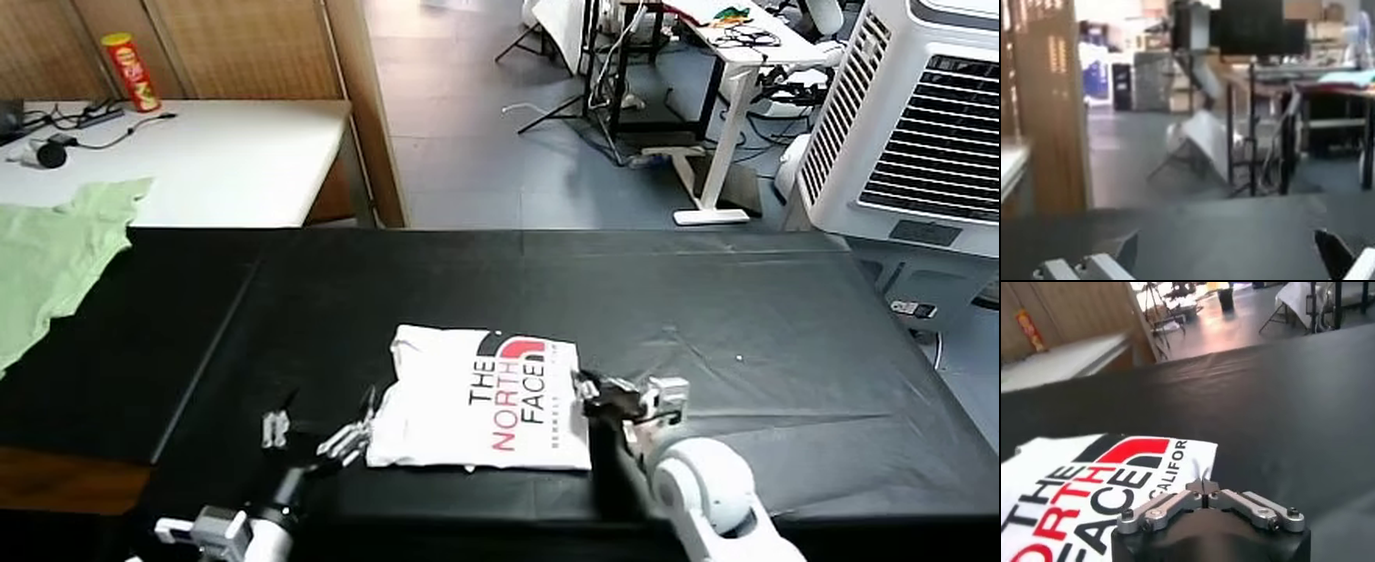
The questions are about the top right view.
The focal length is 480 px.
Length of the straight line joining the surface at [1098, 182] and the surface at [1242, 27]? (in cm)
173.2 cm

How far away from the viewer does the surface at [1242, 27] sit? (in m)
2.351 m

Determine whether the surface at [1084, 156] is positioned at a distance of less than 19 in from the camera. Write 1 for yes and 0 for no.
0

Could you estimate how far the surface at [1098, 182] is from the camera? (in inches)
139.5 in

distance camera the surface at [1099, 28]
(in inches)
264.4 in

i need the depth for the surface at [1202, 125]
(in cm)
351.6 cm

